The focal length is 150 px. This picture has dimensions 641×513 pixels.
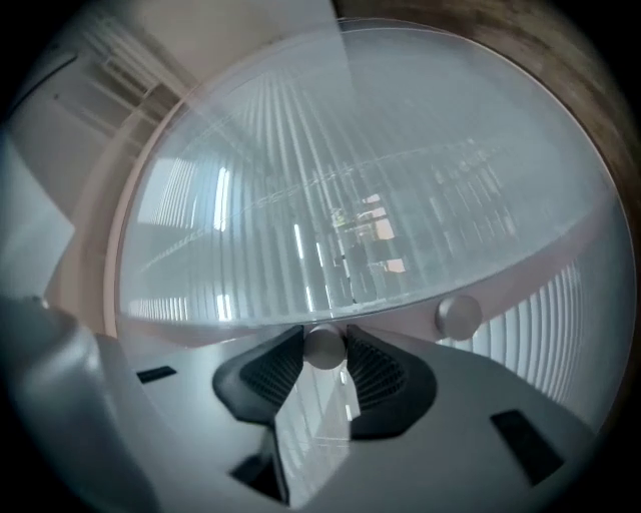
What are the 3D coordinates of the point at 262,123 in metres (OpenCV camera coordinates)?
(-0.119, -0.267, 0.240)

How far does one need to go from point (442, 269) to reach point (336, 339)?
0.118m

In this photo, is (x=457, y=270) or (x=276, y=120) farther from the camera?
(x=276, y=120)

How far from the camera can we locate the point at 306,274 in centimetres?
16.0

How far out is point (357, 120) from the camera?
0.585 feet

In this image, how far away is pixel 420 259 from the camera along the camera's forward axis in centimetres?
13.0

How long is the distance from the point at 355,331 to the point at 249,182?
0.242 meters

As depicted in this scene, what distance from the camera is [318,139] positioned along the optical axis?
0.189 meters

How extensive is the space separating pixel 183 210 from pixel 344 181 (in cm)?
34.9

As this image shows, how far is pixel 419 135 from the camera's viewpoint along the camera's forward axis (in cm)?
15.0

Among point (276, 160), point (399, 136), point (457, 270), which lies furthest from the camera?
point (276, 160)

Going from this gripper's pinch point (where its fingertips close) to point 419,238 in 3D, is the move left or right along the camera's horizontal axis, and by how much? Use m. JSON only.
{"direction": "right", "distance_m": 0.103}

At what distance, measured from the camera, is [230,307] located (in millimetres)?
180

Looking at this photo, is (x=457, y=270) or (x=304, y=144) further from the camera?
(x=304, y=144)

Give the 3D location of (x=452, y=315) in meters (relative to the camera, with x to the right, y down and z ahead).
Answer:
(0.087, 0.040, 0.078)

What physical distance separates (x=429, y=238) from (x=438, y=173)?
8.4cm

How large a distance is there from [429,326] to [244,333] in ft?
0.526

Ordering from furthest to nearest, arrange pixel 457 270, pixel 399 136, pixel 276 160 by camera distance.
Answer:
1. pixel 276 160
2. pixel 399 136
3. pixel 457 270

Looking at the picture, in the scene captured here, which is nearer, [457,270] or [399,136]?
[457,270]

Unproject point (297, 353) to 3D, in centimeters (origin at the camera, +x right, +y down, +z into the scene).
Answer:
(-1.7, 7.0, 9.6)

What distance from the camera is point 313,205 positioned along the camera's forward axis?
0.172 meters

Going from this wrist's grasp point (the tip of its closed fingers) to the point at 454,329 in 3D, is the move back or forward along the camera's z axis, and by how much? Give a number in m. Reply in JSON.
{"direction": "back", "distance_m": 0.028}

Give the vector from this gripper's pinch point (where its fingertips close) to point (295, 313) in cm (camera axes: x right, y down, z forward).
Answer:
(-2.0, 1.0, 4.8)

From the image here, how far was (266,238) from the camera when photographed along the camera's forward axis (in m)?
0.182

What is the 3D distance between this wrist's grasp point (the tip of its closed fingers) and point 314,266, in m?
0.067

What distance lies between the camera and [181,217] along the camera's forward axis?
26.0 cm

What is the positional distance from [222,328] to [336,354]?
12.3 centimetres
